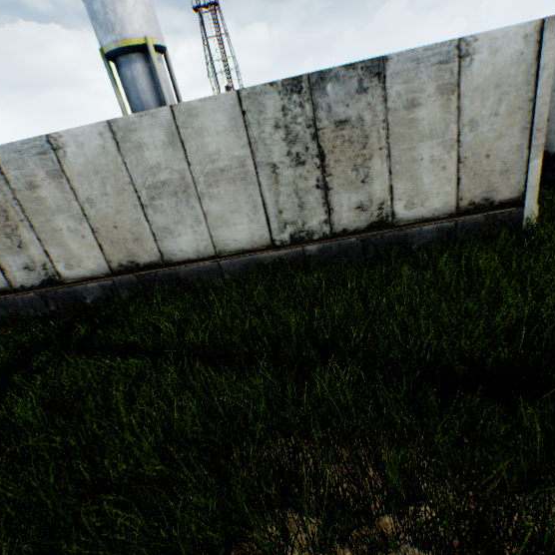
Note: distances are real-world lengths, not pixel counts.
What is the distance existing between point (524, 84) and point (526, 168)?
1406 millimetres

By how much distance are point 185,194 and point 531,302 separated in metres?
5.91

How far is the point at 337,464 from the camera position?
3.18 m

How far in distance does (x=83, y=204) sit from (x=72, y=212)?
12.6 inches

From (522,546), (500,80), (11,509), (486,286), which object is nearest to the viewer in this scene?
(522,546)

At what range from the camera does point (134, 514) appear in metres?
2.68

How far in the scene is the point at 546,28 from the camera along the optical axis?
472cm

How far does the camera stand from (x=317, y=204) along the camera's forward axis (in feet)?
20.4

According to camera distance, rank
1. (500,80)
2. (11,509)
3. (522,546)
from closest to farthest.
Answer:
(522,546), (11,509), (500,80)

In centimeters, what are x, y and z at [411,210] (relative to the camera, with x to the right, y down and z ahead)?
(263, -132, 613)

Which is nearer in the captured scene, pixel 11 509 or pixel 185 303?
pixel 11 509

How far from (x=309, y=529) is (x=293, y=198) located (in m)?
5.04

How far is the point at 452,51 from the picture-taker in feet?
16.3

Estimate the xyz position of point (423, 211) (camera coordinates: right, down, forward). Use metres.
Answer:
(2.87, -1.30, 6.12)

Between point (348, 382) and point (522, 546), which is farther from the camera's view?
point (348, 382)

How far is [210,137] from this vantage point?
19.1 ft

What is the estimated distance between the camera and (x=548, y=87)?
16.6ft

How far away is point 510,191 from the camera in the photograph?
5845 mm

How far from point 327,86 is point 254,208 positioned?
98.3 inches

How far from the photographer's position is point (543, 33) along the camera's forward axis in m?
4.75

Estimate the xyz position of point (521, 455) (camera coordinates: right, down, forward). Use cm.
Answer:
(201, 146, 259)

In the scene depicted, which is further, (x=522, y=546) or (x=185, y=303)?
(x=185, y=303)

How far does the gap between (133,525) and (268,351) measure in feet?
7.18
